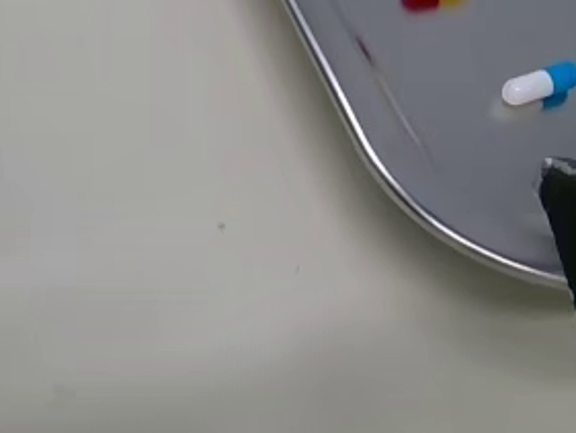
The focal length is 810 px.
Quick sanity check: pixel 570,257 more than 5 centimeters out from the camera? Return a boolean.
True

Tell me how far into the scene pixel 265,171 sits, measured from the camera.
Approximately 19.7 centimeters

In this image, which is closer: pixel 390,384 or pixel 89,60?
Pixel 390,384

